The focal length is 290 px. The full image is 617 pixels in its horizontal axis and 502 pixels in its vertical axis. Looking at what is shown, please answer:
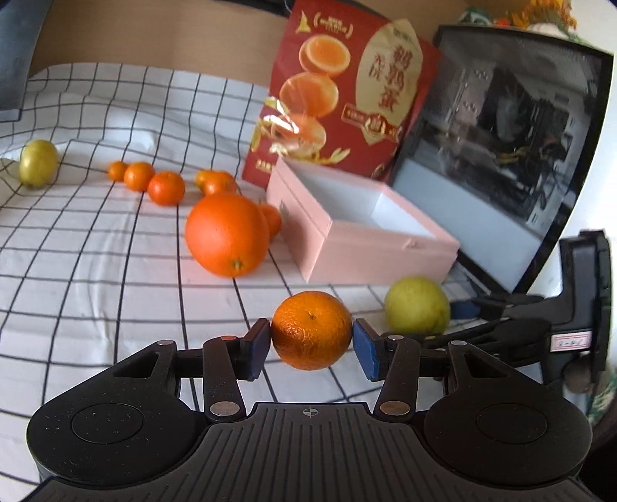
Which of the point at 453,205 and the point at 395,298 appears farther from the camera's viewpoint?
the point at 453,205

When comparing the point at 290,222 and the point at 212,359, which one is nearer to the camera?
the point at 212,359

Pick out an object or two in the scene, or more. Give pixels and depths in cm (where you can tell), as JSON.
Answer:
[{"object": "yellow-green fruit", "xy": [37, 162]}, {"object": "dark screen", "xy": [501, 155], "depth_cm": 37.7}, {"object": "green fruit", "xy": [417, 305], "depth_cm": 22.2}, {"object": "small mandarin", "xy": [311, 330], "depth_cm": 12.7}, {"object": "big orange", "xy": [228, 236], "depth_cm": 20.7}, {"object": "box", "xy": [370, 239], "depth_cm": 27.1}]

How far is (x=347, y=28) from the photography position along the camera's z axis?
0.348 m

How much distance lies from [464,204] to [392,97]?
208 millimetres

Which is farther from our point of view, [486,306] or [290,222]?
[290,222]

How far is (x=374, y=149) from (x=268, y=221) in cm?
25.4

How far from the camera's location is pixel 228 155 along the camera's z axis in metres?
0.443

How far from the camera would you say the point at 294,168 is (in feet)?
1.341

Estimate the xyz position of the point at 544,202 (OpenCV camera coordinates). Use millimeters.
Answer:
(366, -81, 331)

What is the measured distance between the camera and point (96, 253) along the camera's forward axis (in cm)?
20.4

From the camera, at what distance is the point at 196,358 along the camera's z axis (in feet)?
0.289

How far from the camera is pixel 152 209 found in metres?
0.296

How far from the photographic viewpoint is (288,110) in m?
0.404

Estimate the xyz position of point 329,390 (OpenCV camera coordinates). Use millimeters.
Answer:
(14, 90, 177)

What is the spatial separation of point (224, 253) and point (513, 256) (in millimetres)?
359

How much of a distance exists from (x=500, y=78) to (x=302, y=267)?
44.1 cm

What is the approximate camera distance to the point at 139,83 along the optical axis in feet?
1.152
